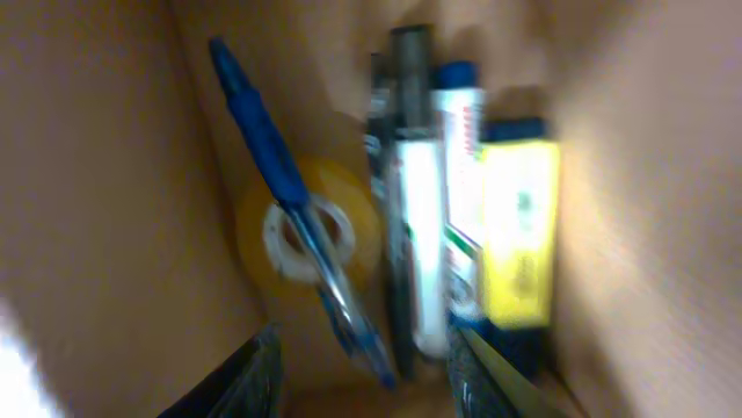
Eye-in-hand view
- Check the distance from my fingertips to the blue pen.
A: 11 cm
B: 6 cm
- B
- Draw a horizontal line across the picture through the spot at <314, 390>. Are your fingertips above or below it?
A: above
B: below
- A
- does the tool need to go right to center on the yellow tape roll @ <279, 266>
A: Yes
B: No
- B
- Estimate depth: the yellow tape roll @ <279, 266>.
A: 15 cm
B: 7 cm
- A
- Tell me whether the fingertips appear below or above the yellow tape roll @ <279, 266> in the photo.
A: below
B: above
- A
